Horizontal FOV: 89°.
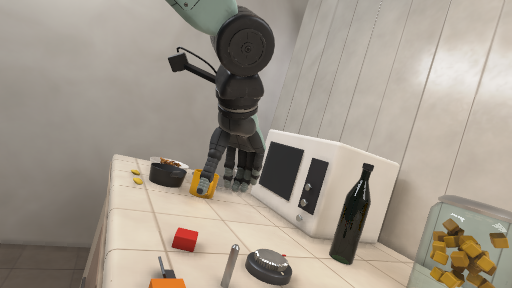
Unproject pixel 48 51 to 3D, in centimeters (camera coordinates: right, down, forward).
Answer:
(-128.5, -57.3, 162.7)

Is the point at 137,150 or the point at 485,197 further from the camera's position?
the point at 137,150

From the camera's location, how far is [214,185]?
41.73 inches

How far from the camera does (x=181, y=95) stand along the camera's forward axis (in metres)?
2.035

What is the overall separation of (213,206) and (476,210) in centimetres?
76.9

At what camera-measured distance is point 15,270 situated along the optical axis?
147.1 cm

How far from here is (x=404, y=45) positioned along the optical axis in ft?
4.367

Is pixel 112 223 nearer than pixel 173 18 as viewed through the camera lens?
Yes

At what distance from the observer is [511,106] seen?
0.912m

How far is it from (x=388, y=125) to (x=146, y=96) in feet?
5.263

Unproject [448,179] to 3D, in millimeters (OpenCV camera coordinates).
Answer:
(747, 138, 1020)

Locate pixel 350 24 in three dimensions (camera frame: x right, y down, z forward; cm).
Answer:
(61.5, -77.8, 170.9)

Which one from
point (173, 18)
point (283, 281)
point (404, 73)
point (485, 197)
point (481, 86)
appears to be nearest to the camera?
point (283, 281)

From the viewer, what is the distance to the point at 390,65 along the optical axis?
4.503ft

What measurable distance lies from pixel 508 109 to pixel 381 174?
1.541 feet

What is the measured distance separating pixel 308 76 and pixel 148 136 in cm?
127.8

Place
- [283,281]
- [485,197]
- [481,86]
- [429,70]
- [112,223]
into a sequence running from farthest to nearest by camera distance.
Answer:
[429,70] > [481,86] > [485,197] > [112,223] > [283,281]

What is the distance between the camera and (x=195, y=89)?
2.078 meters

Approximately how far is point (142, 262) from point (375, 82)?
1.388 meters

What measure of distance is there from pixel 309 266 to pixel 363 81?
1154 millimetres

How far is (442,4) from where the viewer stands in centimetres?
121.5

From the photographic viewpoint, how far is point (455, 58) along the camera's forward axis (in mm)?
1108

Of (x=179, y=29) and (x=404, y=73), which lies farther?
(x=179, y=29)
